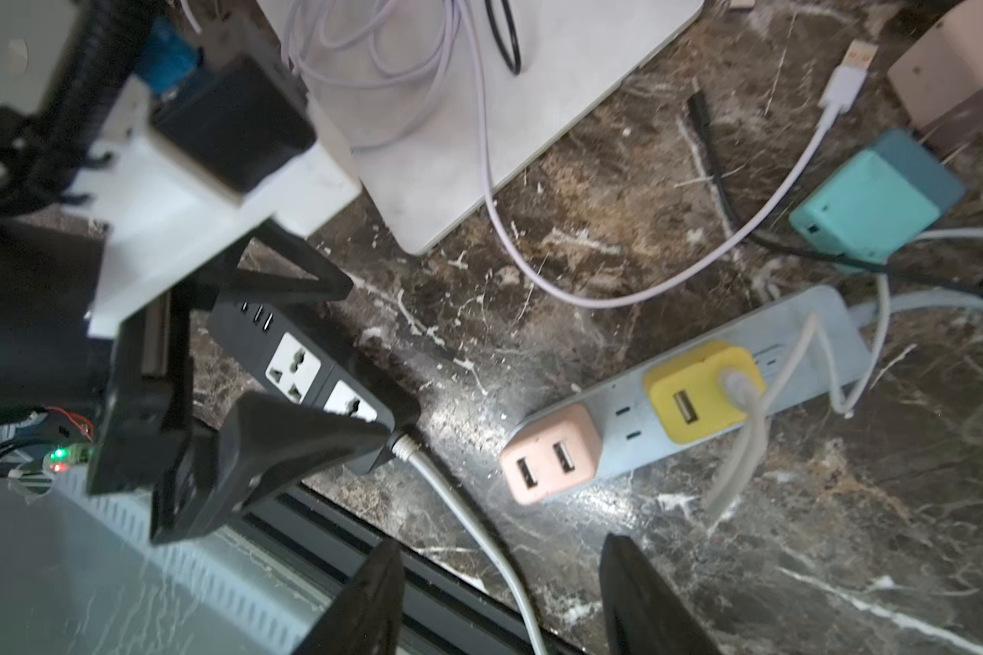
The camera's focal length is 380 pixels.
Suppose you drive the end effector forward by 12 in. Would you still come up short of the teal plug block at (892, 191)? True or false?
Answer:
False
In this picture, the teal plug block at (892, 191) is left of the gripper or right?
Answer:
Right
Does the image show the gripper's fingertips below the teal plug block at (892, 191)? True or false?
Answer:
True
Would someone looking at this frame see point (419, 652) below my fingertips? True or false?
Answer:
True
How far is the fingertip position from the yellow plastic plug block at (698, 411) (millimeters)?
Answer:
98 mm
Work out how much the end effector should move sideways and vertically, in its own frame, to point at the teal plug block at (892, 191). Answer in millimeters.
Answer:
Right by 172 mm, up by 67 mm
